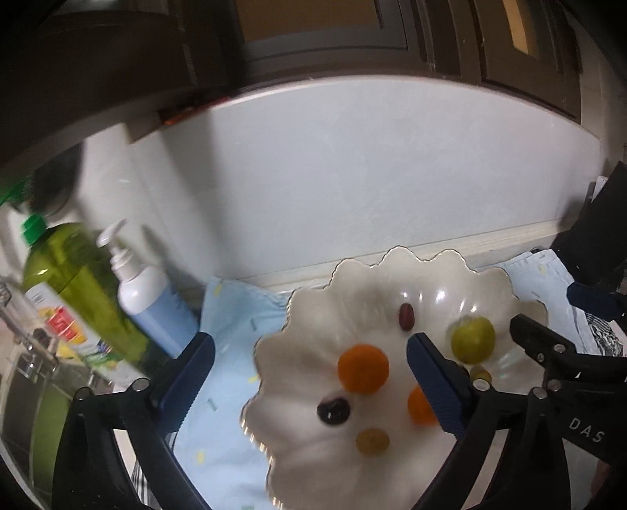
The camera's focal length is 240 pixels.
In this image, the depth of pixel x=401, y=187 is roughly 219 mm.
Pixel x=227, y=214 has a depth from the camera of 221 mm.
The camera is separated from pixel x=135, y=253 by 232 mm.
Relative to the camera, pixel x=497, y=211 sits at a depth of 245 mm.
Seen from the camera, pixel x=460, y=114 lies at a depth of 167 mm.
The range from the camera to pixel x=274, y=281 is 280 mm.
Measured from the camera, pixel x=198, y=182 is 195 mm away.
